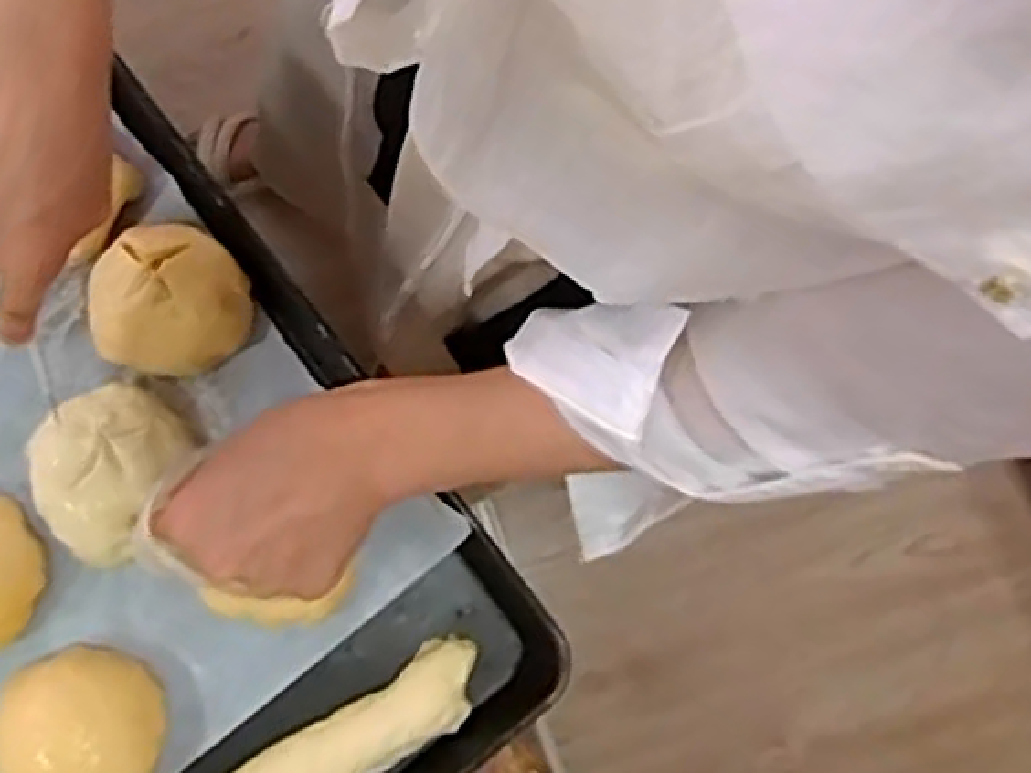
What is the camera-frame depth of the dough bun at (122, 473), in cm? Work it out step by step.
Edges: (155, 392), (61, 546)
Physical size parallel to the image plane ~ 8.6 cm
Size in the image = sqrt((155 - 61)**2 + (546 - 392)**2) = 180 px
Focal length ~ 1100 px
Distance from the camera = focal length * physical size / size in the image = 1100 * 8.6 / 180 = 52.6 cm
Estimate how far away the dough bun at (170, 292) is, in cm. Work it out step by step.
Edges: (86, 302), (254, 302)
Physical size parallel to the image plane ~ 8.2 cm
Size in the image = 254 - 86 = 168 px
Distance from the camera = focal length * physical size / size in the image = 1100 * 8.2 / 168 = 53.7 cm
